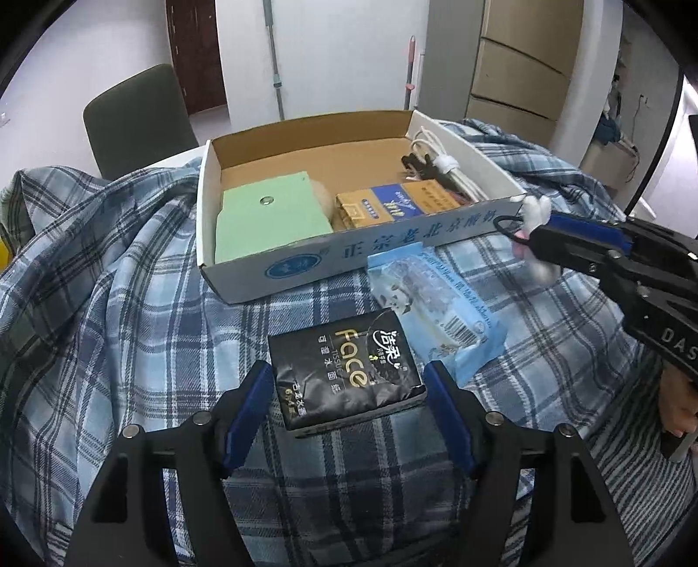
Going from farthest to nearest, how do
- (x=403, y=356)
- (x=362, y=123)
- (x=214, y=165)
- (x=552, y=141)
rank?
1. (x=552, y=141)
2. (x=362, y=123)
3. (x=214, y=165)
4. (x=403, y=356)

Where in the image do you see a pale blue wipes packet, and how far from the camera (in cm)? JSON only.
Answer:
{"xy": [437, 315], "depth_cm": 11.6}

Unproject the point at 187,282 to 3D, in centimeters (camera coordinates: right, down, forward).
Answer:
(-11.2, -0.8, 16.3)

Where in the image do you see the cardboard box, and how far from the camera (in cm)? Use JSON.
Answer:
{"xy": [350, 257], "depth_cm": 15.6}

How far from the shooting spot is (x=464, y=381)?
0.385 ft

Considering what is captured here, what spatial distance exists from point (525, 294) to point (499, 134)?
0.358m

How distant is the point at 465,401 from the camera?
84mm

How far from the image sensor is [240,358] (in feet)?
0.406

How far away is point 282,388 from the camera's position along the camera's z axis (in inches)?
4.26

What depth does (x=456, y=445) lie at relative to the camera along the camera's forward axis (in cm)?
7.2

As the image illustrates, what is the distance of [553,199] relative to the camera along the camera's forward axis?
24.7 cm

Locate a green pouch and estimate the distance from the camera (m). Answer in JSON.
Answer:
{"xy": [269, 221], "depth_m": 0.157}

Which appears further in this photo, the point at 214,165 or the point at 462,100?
the point at 462,100

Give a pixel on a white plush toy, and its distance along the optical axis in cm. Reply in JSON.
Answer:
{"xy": [535, 210], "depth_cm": 11.6}

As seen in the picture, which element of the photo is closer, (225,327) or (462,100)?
(225,327)

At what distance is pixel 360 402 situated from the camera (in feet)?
0.349

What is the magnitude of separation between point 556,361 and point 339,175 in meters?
0.234

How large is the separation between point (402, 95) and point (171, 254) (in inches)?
55.19

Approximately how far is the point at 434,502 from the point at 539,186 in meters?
0.364

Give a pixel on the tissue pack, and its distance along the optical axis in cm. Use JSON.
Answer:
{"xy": [347, 376], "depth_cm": 11.1}

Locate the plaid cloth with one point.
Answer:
(109, 278)

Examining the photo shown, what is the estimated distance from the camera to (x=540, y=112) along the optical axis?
0.716 metres

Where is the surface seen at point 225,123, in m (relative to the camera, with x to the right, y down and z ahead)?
(-1.388, -1.924, 2.327)
